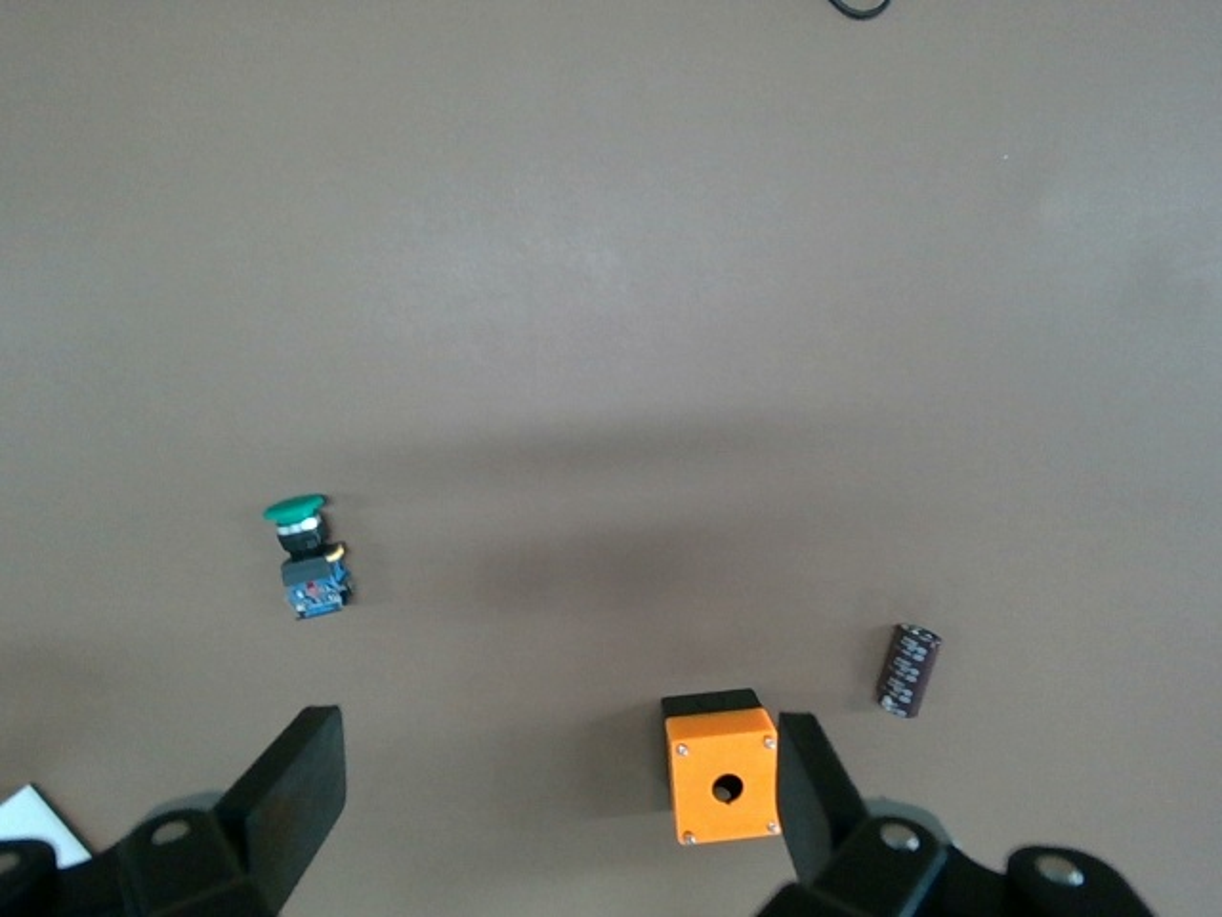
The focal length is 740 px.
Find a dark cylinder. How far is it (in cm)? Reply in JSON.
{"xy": [911, 669], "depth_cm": 53.3}
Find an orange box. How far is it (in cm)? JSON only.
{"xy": [724, 780], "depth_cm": 51.3}
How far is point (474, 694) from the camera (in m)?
0.541
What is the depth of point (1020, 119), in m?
0.495
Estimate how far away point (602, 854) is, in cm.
57.0
